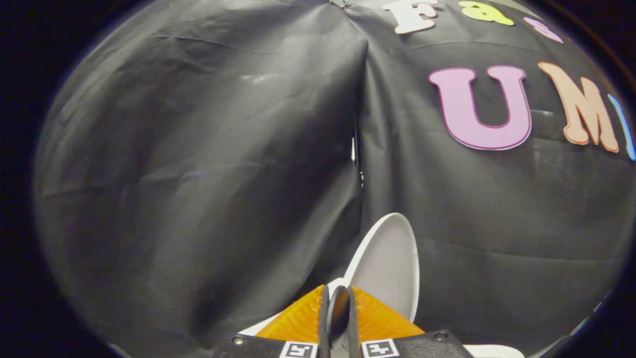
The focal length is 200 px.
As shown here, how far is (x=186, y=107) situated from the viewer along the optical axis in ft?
0.857

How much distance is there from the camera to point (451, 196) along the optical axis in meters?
0.418

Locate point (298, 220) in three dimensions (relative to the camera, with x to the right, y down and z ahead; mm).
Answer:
(-34, 81, 342)

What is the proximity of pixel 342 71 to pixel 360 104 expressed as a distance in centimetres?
12.6

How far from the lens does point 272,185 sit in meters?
0.315

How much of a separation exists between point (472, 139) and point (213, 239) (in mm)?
596

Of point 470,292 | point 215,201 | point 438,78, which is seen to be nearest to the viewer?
point 215,201

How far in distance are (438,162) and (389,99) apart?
0.260 metres

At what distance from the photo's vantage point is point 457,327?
323mm

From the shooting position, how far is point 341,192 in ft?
1.376

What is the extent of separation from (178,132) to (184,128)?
1.2 cm

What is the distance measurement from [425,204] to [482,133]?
0.891 ft

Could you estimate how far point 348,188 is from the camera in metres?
0.435

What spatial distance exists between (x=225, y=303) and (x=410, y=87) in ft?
2.415

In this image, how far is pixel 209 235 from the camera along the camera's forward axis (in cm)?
24.3

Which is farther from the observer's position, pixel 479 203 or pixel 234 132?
pixel 479 203

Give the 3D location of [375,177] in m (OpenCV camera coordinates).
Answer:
(0.143, -0.007, 0.493)

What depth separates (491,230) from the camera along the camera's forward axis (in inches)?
13.65

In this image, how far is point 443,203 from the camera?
43.0 centimetres

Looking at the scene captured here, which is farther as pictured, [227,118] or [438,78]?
[438,78]

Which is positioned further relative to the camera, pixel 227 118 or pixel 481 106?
pixel 481 106

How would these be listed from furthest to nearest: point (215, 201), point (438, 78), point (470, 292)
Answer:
point (438, 78), point (470, 292), point (215, 201)

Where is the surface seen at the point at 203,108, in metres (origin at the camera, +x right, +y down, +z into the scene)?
(-0.193, -0.136, 0.278)
